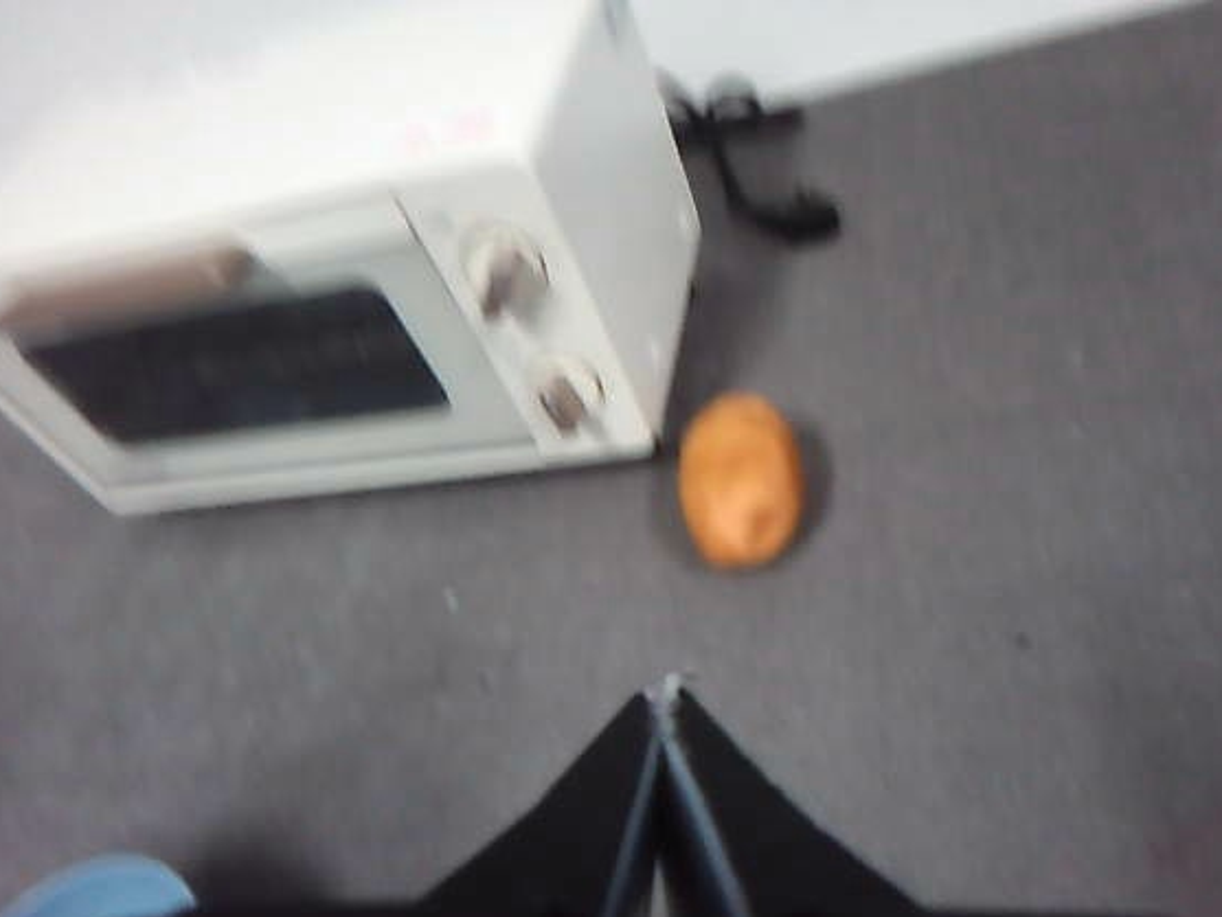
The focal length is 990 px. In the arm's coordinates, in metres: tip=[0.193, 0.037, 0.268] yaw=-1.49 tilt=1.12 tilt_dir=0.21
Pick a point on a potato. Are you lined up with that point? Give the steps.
Potato: pixel (740, 479)
Where the gripper would land, going straight down: below the picture
Error right in the picture ≈ -0.017 m
Error up in the picture ≈ 0.246 m
Picture right, in the arm's axes = (cos(yaw), sin(yaw)) = (cos(-1.49), sin(-1.49)) = (0.081, -0.997)
Picture up, in the arm's axes = (-sin(yaw), cos(yaw)) = (0.997, 0.081)
Move = error right · picture right + error up · picture up = -0.017 · (0.081, -0.997) + 0.246 · (0.997, 0.081) = (0.244, 0.037) m
New position = tip + move = (0.193, 0.037) + (0.244, 0.037) = (0.437, 0.074) m
Distance to move = √(0.244² + 0.037²) = 0.247 m
Lined up (within 0.02 m)? 0.247 ≥ 0.02, so no
